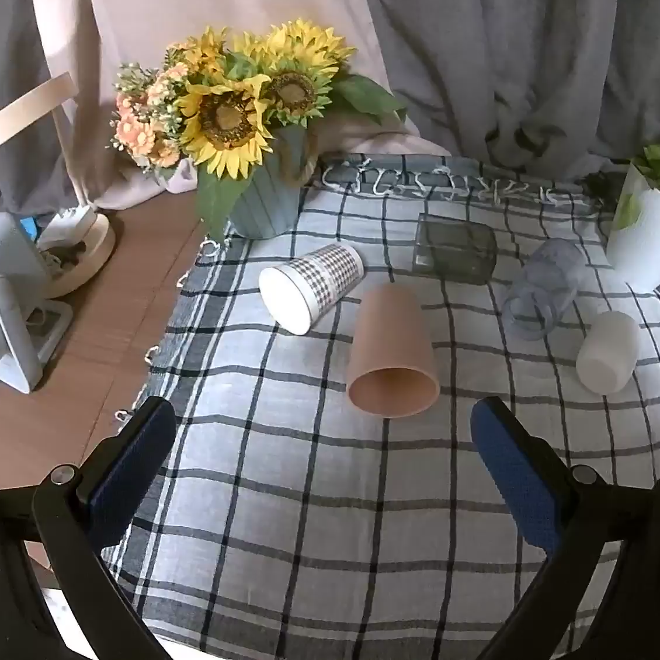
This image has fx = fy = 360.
The real-world width of the houndstooth paper cup @ (x=299, y=289) is close to 58 mm.
In this image, the depth of the houndstooth paper cup @ (x=299, y=289) is roughly 320 mm.
The longest visible dimension of the houndstooth paper cup @ (x=299, y=289) is 108 mm.
The camera sees the checked cloth @ (x=299, y=524) at a depth of 239 mm.
The distance between the lens and the sunflower vase @ (x=267, y=207) is 427 mm.
